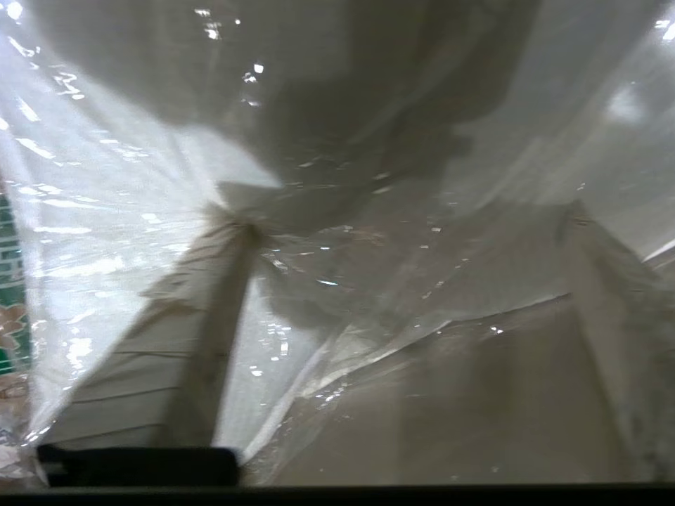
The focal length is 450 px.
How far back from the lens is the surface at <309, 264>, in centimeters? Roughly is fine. 15 centimeters
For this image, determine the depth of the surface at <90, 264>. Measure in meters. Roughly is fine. 0.14 meters
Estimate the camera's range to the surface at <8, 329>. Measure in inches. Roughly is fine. 6 inches
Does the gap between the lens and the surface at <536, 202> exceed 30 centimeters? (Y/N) N
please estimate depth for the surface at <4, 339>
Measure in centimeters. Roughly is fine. 15 centimeters
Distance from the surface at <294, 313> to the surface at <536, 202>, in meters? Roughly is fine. 0.09 meters
